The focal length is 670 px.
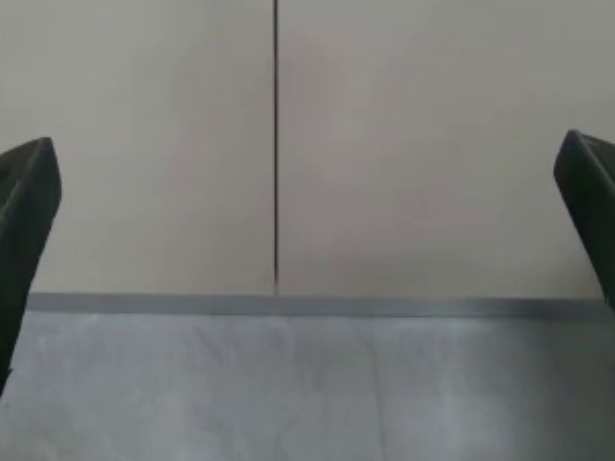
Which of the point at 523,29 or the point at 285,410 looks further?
the point at 285,410

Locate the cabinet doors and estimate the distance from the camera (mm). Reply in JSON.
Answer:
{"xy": [275, 37], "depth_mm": 535}

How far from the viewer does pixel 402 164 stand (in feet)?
2.10

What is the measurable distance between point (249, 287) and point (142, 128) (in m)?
0.25

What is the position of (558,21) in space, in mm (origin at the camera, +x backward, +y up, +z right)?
(-534, 166, 199)

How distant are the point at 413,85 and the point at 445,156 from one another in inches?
3.57

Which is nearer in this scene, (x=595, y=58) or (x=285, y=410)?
(x=595, y=58)

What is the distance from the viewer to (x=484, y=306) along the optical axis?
0.88 m

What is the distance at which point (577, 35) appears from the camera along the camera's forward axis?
544 millimetres

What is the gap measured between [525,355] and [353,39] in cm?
50.6

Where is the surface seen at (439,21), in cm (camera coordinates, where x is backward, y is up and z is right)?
(-53.0, 16.6, 10.4)

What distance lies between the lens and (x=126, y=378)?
2.686 ft

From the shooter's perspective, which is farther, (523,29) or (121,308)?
(121,308)

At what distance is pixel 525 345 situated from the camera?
0.87 metres

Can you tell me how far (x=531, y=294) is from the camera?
31.21 inches

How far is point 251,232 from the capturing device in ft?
2.29

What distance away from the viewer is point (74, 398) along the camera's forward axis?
797 mm

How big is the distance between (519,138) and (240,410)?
44.1 cm
